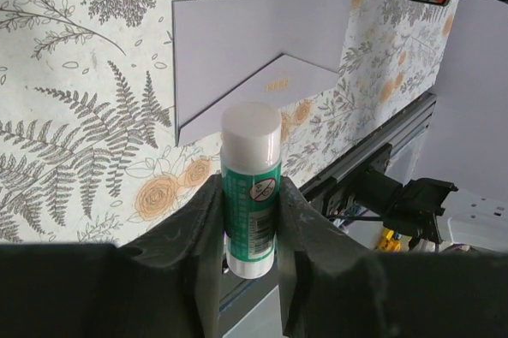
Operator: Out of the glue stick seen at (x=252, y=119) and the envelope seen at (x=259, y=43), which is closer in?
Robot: glue stick
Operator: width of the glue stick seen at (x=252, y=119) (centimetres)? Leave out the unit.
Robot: 1.7
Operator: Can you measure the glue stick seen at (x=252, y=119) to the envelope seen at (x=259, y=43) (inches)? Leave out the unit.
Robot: 8.5
